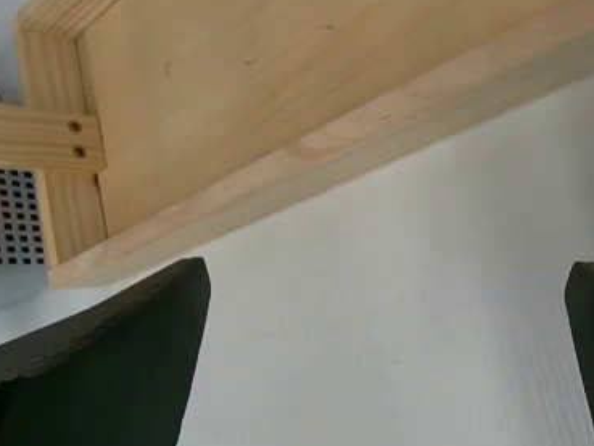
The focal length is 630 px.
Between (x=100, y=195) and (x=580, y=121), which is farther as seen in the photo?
(x=100, y=195)

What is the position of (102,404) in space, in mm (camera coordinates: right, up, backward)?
(-28, -26, -99)

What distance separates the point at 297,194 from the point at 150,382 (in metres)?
0.258

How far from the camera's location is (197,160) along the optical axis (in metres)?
0.460

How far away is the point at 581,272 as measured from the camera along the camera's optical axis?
13.3 centimetres

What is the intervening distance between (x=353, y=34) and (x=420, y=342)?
0.172m

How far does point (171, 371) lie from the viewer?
0.417ft

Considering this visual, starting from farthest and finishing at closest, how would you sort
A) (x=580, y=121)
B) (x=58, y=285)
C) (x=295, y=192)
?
1. (x=58, y=285)
2. (x=295, y=192)
3. (x=580, y=121)

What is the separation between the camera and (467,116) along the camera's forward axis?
0.964ft

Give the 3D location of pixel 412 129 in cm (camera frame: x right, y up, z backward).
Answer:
(5.5, 4.6, -30.3)

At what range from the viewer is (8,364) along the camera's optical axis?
0.087 metres

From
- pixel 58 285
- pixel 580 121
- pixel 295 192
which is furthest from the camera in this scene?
pixel 58 285

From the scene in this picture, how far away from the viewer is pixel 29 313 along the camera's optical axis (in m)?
0.619

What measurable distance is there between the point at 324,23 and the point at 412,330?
18.1cm

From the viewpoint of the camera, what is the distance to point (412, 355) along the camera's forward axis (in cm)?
33.3

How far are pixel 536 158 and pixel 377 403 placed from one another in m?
0.158

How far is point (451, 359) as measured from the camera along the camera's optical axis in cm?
31.7

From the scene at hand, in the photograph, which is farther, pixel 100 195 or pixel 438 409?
pixel 100 195

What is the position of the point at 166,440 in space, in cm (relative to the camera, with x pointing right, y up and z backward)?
(-2.4, -4.0, -12.5)

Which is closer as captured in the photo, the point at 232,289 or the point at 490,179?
the point at 490,179

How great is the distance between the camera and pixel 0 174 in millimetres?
584

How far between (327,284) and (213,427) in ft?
0.474
